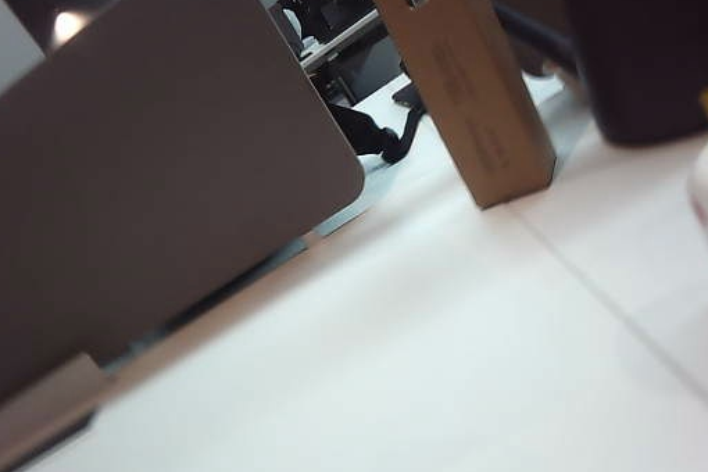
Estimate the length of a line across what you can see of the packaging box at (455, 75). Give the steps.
True span ~ 7.8 cm
Edge pixels: (421, 93), (509, 49)
Span in pixels = sqrt((509 - 421)**2 + (93 - 49)**2) = 98 px
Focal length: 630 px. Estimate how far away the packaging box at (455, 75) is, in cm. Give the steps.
Distance from the camera = focal length * true span / span in pixels = 630 * 7.8 / 98 = 50.1 cm
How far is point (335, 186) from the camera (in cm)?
73.9
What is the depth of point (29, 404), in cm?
82.9
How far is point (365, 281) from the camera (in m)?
0.608
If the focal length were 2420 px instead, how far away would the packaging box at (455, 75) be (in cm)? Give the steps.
Distance from the camera = focal length * true span / span in pixels = 2420 * 7.8 / 98 = 192.6 cm
